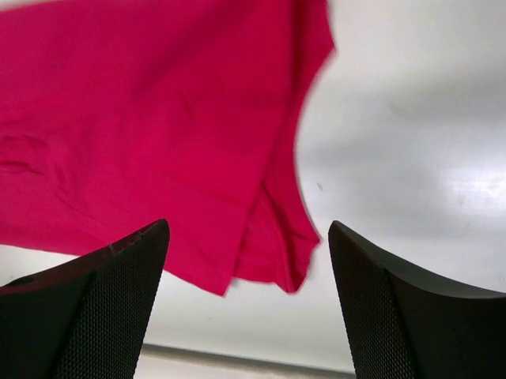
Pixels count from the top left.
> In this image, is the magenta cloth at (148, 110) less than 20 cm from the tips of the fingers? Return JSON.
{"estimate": true}
